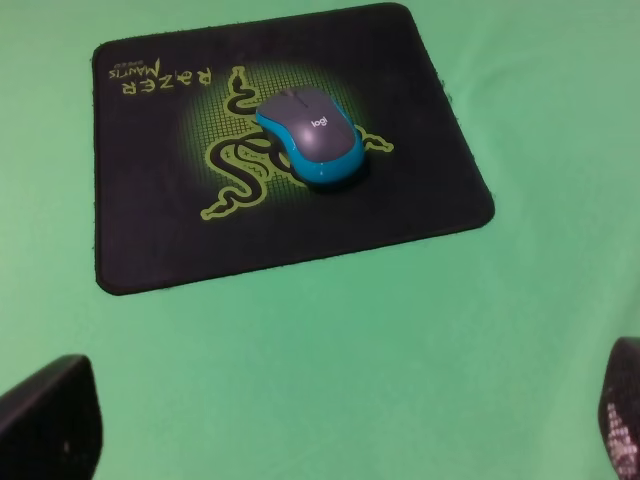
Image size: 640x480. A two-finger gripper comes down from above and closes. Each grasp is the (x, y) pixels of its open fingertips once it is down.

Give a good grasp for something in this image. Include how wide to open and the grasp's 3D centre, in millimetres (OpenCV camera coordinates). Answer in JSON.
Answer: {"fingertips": [[258, 161], [362, 121]], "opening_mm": 86, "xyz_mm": [-11, -76, 449]}

